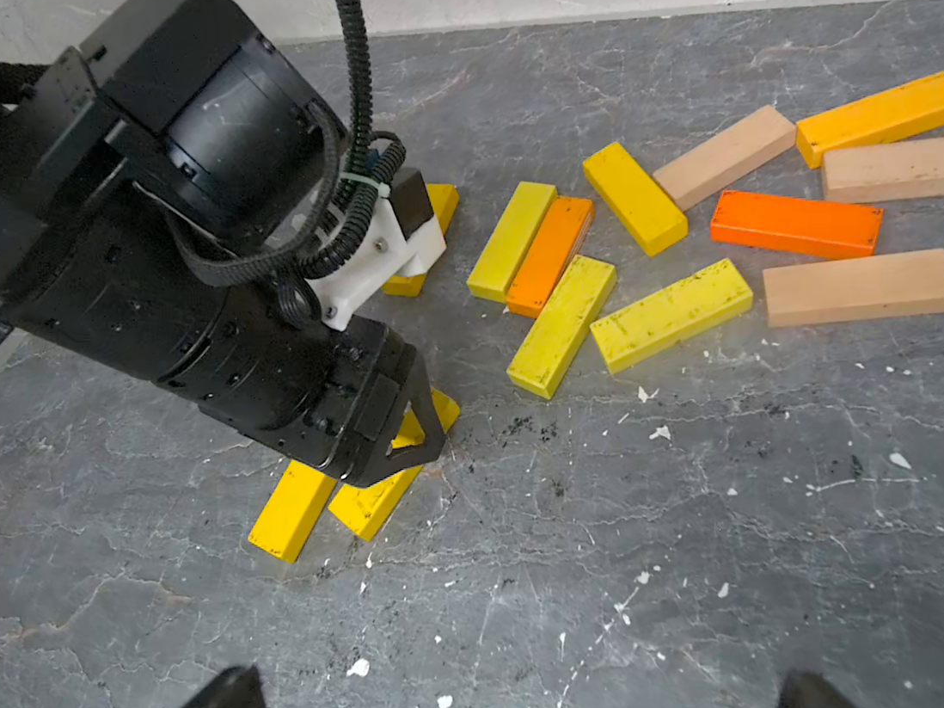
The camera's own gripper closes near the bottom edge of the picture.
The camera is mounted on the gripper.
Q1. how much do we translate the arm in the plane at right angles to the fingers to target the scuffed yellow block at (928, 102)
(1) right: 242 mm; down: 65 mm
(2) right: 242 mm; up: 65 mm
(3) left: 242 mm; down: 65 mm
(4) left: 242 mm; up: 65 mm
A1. 2

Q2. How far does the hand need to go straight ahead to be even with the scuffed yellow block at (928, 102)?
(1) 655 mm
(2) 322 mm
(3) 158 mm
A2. 2

